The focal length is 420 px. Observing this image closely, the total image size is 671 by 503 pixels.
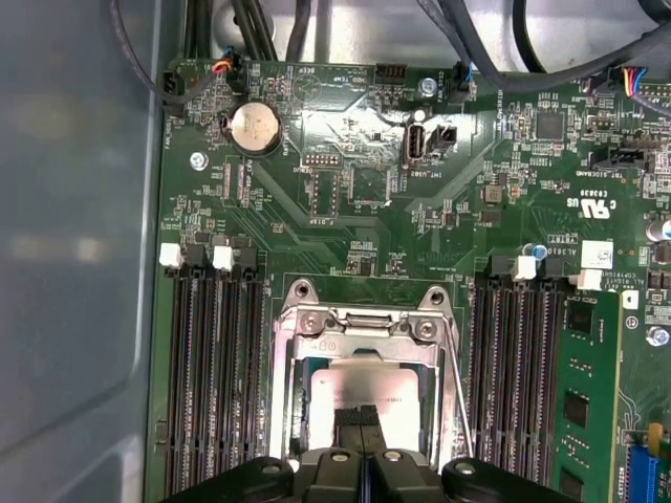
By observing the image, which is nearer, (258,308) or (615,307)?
(615,307)

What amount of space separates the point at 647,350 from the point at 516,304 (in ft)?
0.20

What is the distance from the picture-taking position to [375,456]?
110 mm

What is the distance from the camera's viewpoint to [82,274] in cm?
13.0

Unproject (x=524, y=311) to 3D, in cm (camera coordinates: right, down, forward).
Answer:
(7.8, 2.3, 16.8)

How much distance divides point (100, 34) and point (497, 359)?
0.610ft

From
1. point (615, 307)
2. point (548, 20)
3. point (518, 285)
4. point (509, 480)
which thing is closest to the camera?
point (509, 480)

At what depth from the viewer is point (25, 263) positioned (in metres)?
0.11

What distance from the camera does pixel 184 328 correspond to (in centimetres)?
17.2

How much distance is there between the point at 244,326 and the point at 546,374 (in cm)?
12.4

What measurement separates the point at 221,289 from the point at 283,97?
8.4 centimetres

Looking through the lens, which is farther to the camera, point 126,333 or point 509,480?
point 126,333

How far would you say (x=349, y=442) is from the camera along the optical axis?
0.411 ft

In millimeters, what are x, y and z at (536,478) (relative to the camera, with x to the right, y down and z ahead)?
(83, 91, 167)

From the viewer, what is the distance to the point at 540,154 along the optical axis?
6.80 inches

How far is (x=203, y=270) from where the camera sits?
0.16 metres

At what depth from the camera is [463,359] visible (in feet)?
0.56
